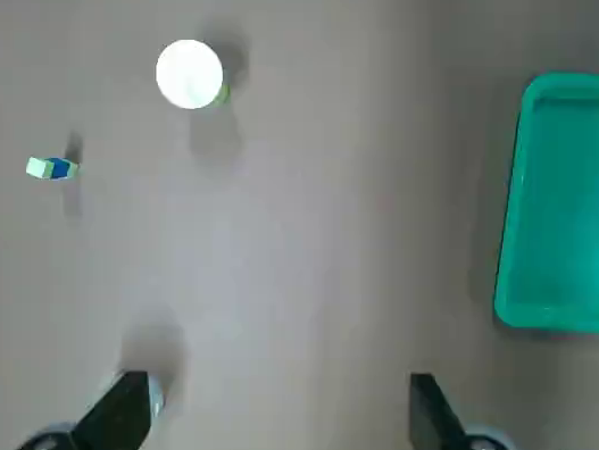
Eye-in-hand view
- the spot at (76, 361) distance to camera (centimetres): 64.7
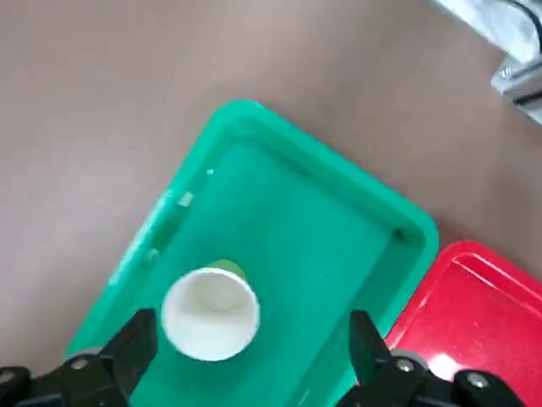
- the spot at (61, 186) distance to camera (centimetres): 34.2
